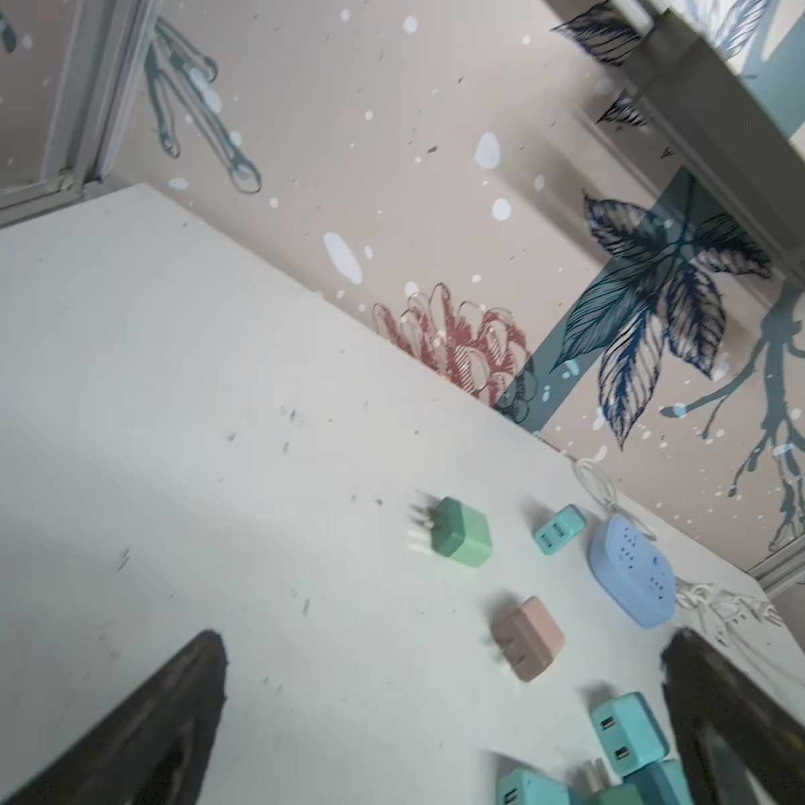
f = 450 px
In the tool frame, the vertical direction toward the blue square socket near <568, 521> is down.
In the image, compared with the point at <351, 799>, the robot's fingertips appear higher.
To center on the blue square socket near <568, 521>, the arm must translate right.
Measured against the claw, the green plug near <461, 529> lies right.
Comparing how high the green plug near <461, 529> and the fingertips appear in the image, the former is higher.
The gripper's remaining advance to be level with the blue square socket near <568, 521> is 294 millimeters.
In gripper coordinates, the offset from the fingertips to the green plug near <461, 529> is 19 millimeters right, 170 millimeters down and 220 millimeters forward.
